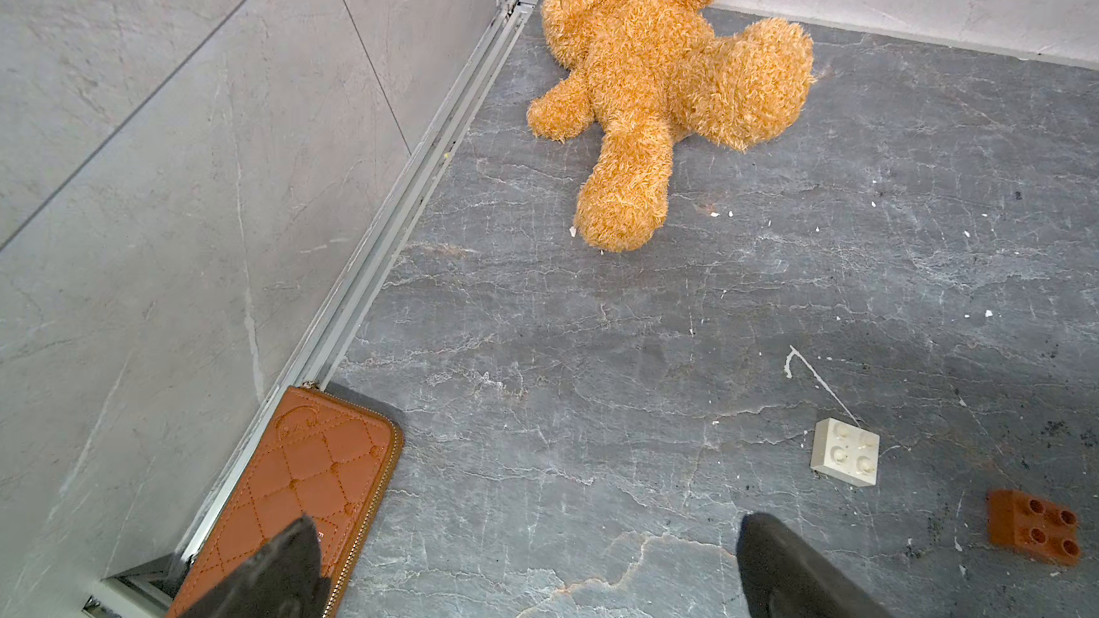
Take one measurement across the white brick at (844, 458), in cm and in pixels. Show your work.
Real size ≈ 3.6 cm
Edges: (837, 478), (856, 426)
Size in the image = √((856 - 837)² + (478 - 426)²) = 55 px
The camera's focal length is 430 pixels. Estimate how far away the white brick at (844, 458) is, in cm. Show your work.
Distance from the camera = focal length × real size / size in the image = 430 × 3.6 / 55 = 28.1 cm
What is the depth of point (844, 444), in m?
0.286
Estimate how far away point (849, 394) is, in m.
0.317
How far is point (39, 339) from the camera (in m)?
0.237
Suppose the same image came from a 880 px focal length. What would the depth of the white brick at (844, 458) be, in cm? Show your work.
Distance from the camera = focal length × real size / size in the image = 880 × 3.6 / 55 = 57.6 cm
